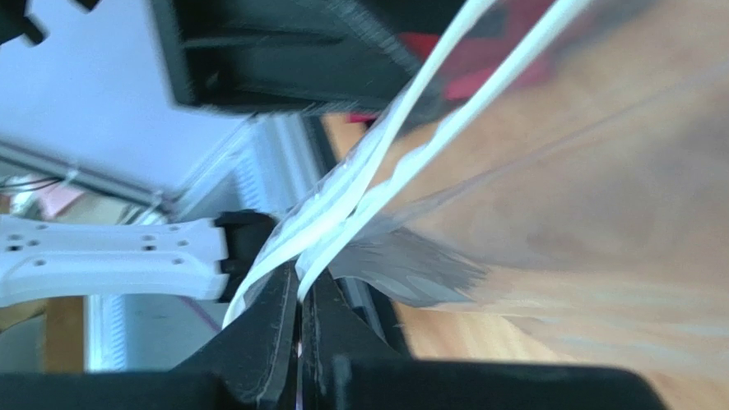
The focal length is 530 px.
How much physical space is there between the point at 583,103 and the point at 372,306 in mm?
270

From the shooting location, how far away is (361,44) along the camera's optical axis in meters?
0.16

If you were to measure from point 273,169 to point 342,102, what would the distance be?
21.77 inches

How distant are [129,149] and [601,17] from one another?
617mm

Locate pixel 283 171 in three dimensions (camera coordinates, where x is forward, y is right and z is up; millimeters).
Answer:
(697, -109, 45)

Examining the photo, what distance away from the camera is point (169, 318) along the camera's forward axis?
0.78m

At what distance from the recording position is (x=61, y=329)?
118.1 cm

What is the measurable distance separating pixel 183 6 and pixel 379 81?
0.211 feet

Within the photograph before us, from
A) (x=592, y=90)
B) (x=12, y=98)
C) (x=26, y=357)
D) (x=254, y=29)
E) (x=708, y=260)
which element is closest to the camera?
(x=254, y=29)

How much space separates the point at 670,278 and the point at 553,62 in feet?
0.69

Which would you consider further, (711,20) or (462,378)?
(711,20)

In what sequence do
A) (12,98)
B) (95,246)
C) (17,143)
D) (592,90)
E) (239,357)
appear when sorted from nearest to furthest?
(239,357) < (95,246) < (592,90) < (12,98) < (17,143)

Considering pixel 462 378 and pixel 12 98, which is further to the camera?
pixel 12 98

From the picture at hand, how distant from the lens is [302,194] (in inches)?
25.99

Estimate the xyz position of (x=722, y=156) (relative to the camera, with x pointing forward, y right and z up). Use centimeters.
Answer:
(39.6, 24.4, 3.3)

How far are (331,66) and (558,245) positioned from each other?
34.1cm

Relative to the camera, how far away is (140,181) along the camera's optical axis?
2.655ft

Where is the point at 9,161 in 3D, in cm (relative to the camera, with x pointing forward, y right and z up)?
(64.6, -46.9, 5.8)

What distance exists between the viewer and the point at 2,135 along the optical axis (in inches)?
25.78

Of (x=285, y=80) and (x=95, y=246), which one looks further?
(x=95, y=246)

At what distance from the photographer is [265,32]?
0.535ft

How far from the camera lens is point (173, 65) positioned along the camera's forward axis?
0.16m

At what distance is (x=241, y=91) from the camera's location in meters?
0.18
